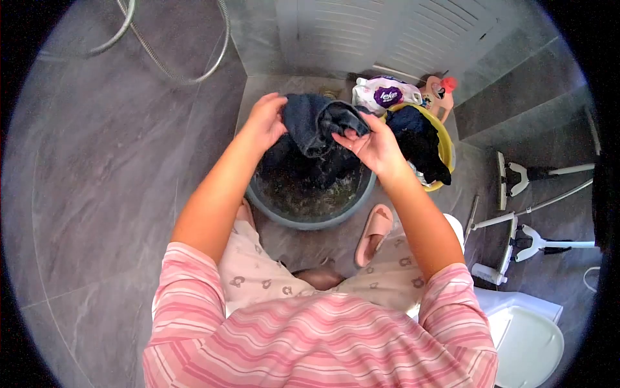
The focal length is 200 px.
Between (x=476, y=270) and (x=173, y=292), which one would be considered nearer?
(x=173, y=292)

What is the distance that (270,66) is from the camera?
0.780 meters

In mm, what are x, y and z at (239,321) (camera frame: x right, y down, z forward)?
(-93, 169, 235)

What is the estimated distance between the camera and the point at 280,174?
69.8cm

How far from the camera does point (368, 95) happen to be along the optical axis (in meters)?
0.709

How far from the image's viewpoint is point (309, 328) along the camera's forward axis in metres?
0.281

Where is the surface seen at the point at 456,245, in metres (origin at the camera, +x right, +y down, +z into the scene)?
(0.265, 0.076, 0.268)

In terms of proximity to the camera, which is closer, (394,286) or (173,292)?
(173,292)

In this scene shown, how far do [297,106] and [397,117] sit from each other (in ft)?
1.681

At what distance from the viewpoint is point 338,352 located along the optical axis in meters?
0.234

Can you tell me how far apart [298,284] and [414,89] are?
2.574ft

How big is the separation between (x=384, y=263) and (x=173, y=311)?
0.440m

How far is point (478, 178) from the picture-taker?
0.779 m

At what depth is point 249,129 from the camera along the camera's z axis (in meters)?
0.301

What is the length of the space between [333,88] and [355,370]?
3.177ft

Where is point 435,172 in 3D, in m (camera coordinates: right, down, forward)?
(0.530, -0.119, 0.684)

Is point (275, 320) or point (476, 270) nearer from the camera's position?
point (275, 320)

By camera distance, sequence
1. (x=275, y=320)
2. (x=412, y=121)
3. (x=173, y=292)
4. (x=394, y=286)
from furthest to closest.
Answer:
(x=412, y=121) → (x=394, y=286) → (x=275, y=320) → (x=173, y=292)

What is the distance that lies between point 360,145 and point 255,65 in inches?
30.96

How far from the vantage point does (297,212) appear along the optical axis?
0.693 m

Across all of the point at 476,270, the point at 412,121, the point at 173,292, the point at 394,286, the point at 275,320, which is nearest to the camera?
the point at 173,292

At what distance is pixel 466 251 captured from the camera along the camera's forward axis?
32.30 inches

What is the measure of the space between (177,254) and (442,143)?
0.973 m
